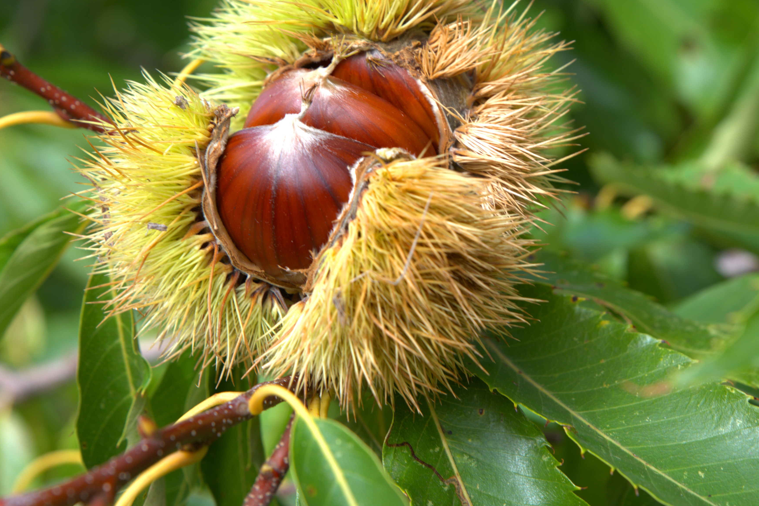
depth of the brown chestnut nut seen at <284, 190>: 143 mm
the chestnut seen at <338, 163> distance to camera: 143 mm
point <342, 134> depth value: 145 mm
point <277, 145> camera distance: 145 mm
point <379, 143> range from camera: 146 mm
